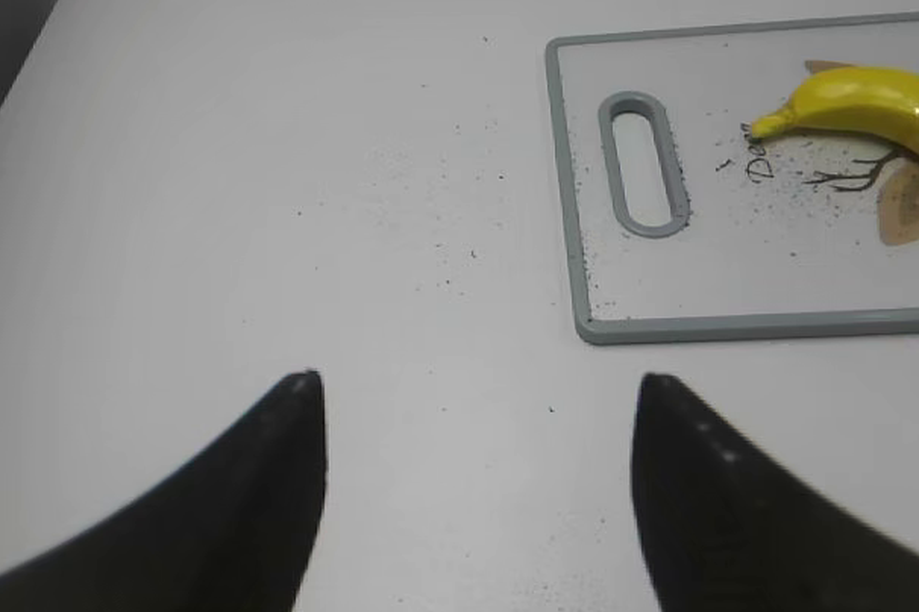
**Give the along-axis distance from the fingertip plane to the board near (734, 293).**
I'd say 24.0 cm.

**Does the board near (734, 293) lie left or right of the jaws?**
Going by the photo, right.

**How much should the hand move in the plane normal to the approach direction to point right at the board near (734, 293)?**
It's 13.1 cm right and 8.7 cm down in the gripper's frame.

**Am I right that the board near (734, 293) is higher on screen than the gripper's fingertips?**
Yes.

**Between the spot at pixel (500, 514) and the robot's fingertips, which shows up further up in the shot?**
The robot's fingertips are further up in the shot.

